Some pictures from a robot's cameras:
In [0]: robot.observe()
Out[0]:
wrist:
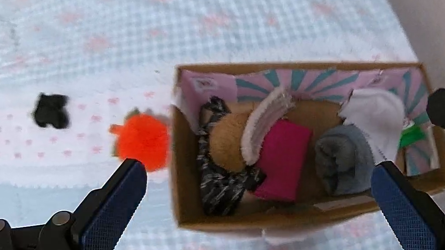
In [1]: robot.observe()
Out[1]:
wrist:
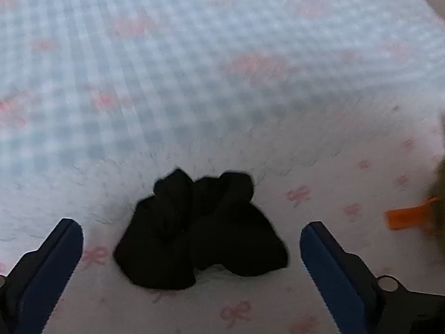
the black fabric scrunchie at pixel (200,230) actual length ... 7.4 centimetres
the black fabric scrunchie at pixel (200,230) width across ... 4.9 centimetres
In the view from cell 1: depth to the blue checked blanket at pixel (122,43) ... 23.8 centimetres
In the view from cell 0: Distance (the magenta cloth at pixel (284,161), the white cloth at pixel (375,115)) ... 13.4 centimetres
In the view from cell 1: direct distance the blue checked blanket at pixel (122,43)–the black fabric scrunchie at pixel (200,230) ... 18.0 centimetres
